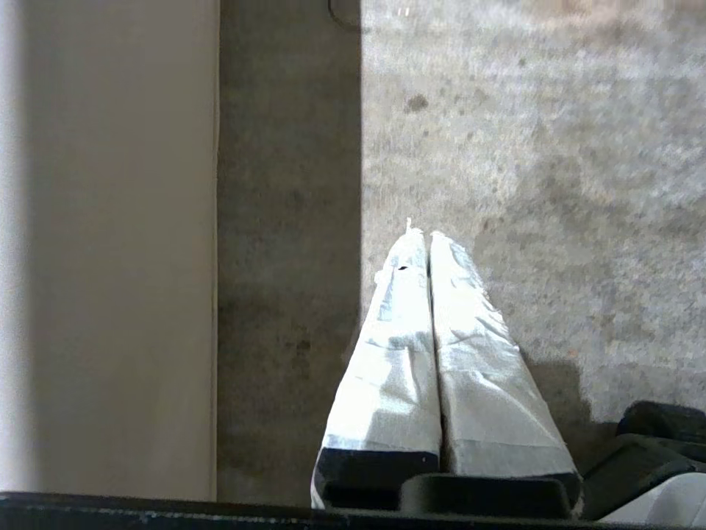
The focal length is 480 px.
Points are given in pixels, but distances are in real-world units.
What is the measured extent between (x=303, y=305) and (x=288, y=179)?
0.516 feet

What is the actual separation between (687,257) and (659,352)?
0.125m

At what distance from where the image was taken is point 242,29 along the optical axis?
59.9cm

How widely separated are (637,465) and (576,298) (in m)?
0.261

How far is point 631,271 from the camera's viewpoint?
569 mm

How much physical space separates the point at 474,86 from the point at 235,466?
55.7 centimetres

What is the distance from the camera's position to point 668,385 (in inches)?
22.27

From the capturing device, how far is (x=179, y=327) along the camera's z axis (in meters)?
0.340

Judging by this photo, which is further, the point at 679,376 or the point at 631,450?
the point at 679,376

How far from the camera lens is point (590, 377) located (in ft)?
1.876

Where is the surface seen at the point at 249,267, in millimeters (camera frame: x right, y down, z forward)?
(-126, 4, 596)

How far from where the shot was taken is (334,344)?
591 mm

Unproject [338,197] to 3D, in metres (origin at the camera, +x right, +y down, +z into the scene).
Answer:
(-0.017, -0.082, 0.592)

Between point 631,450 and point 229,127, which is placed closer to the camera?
point 631,450

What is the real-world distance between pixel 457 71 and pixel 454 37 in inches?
1.67

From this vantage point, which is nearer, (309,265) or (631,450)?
(631,450)

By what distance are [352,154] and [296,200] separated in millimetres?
90

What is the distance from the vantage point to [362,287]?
0.589 meters

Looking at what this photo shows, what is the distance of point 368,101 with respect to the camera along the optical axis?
1.938 ft

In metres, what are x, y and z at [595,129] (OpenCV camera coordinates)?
(0.301, -0.167, 0.573)

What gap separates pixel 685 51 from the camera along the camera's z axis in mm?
567
